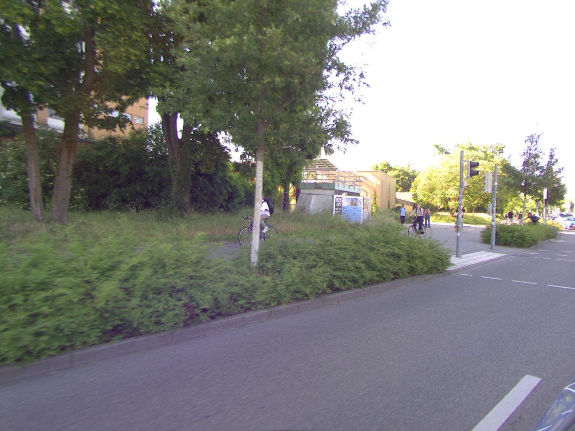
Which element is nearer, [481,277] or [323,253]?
[323,253]

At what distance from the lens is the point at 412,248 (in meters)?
8.19

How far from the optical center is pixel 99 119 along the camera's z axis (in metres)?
10.7

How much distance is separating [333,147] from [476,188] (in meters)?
35.8

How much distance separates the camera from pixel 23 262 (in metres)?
4.27

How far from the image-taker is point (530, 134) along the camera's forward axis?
19.2 metres

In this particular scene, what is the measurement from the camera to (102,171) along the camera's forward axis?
21839 mm

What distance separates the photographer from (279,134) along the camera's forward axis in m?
5.52

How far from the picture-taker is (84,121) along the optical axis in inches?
424

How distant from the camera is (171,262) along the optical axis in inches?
189

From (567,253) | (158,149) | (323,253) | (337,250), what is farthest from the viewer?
(158,149)

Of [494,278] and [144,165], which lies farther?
[144,165]

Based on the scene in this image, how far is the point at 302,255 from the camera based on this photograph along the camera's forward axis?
6328 mm

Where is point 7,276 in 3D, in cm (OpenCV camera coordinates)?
(-284, 59, 364)

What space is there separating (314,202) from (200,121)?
18.0 meters

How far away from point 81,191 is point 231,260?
56.1ft

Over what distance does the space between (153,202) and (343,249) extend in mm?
16785

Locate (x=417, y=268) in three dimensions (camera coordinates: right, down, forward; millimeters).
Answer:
(2867, 1119, 7851)

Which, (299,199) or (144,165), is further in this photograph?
(299,199)

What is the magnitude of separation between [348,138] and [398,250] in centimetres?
262

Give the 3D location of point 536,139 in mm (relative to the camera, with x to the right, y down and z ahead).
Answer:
(13377, -3950, 19020)

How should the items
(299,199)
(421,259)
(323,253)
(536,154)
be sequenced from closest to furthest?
(323,253), (421,259), (536,154), (299,199)

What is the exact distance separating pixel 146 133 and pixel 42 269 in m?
20.0
